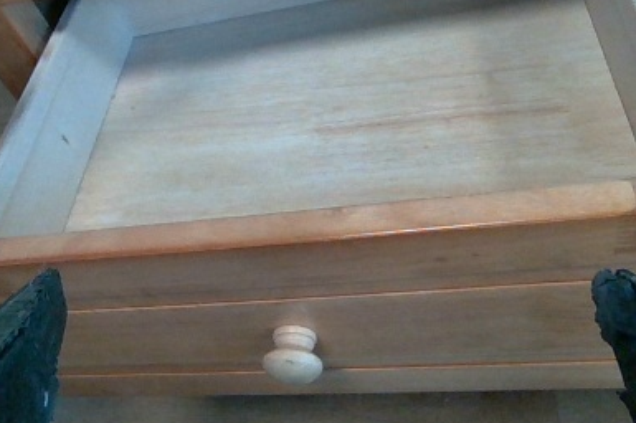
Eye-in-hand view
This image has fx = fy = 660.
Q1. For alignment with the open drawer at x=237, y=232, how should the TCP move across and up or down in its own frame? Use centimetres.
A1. left by 2.0 centimetres, down by 8.1 centimetres

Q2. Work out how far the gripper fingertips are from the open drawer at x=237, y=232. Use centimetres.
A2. 14.4 centimetres

